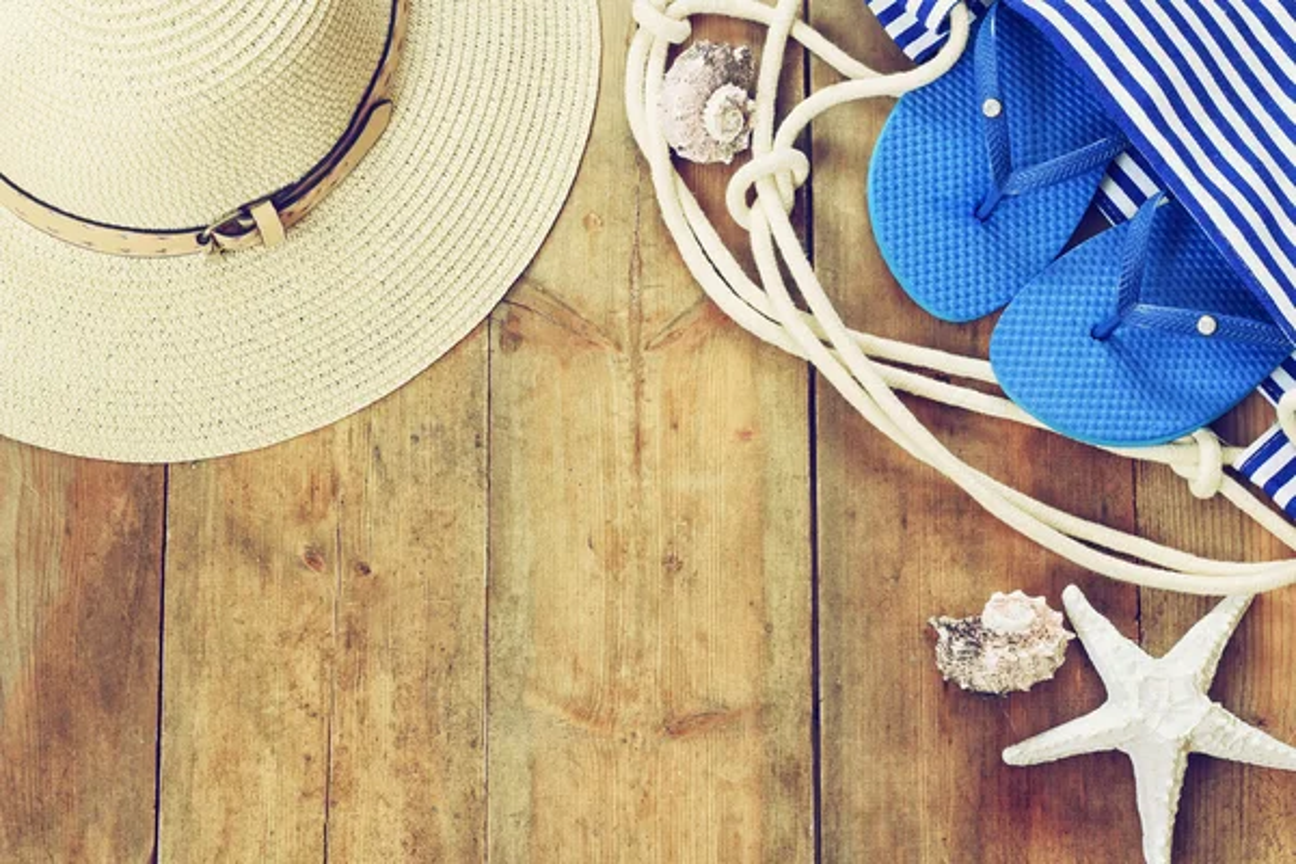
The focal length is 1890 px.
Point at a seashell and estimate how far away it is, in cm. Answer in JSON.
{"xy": [1003, 644], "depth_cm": 82.4}
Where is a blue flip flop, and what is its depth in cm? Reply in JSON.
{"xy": [1137, 335], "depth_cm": 83.0}
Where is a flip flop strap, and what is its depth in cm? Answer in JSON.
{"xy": [1171, 314], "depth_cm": 81.4}
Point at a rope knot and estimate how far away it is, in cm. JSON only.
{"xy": [763, 169], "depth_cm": 82.2}
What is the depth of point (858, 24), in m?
0.856
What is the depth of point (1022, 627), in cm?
82.2
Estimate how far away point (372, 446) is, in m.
0.838
